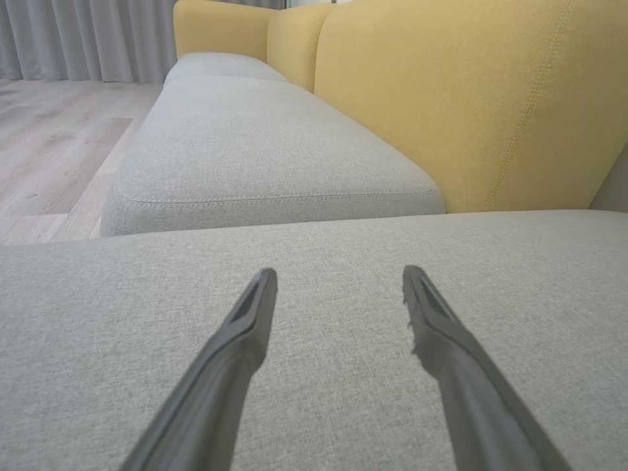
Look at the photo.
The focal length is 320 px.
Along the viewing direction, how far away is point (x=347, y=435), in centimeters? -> The camera is 14.2 cm from point (x=347, y=435).
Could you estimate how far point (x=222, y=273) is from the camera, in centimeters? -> Point (x=222, y=273) sits about 24.6 cm away.
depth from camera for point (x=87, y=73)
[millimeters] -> About 2976 mm from the camera.
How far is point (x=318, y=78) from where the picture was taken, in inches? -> It's roughly 52.6 in from the lens.
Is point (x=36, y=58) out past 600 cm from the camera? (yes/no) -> No
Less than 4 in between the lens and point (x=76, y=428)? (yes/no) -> No
